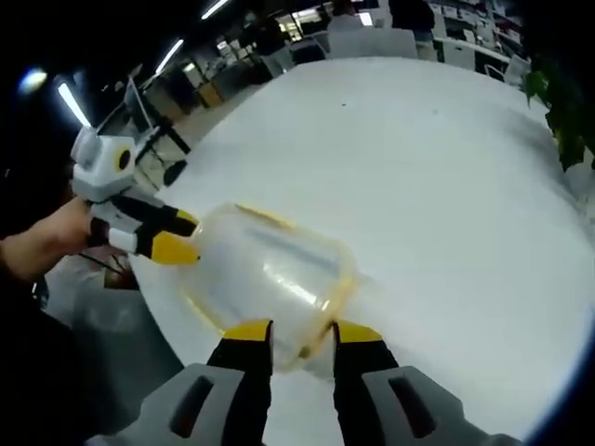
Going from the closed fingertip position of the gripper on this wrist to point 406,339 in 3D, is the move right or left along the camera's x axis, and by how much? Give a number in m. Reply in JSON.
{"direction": "right", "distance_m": 0.091}

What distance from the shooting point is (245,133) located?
1.552 ft

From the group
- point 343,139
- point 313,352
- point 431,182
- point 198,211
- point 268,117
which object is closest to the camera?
point 313,352

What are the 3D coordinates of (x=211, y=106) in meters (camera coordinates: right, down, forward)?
(-2.038, -2.798, 3.571)

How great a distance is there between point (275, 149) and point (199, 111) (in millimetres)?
5287

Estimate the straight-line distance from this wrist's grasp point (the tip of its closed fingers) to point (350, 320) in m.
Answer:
0.072

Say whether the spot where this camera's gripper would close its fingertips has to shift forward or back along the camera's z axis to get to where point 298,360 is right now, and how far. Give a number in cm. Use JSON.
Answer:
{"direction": "forward", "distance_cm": 4.3}

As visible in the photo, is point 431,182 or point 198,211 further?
point 198,211

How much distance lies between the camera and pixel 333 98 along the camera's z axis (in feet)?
1.392

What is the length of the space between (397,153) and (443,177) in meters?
0.082

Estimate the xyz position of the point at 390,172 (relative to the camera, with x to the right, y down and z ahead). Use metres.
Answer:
(0.126, -0.078, 0.248)

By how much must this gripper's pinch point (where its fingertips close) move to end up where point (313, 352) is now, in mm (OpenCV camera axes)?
(3, 72, 43)

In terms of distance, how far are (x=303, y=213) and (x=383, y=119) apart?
25.3cm

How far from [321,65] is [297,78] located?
0.620ft

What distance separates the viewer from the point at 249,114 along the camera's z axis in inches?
21.96

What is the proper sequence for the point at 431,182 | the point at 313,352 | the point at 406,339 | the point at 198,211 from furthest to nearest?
the point at 198,211
the point at 431,182
the point at 313,352
the point at 406,339

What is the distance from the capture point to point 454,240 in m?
0.172

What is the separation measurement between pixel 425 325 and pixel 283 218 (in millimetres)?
219

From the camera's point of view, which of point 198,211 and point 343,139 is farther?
point 198,211

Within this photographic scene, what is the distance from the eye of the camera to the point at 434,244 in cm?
18.0

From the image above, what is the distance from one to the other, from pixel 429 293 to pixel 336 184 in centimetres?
18.6

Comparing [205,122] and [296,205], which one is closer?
[296,205]

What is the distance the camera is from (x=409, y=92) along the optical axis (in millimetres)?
349

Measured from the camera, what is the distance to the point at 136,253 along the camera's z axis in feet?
0.443

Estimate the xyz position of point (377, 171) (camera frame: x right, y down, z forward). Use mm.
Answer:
(110, -80, 256)

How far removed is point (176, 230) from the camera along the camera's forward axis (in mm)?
214

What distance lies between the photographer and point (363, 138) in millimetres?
302
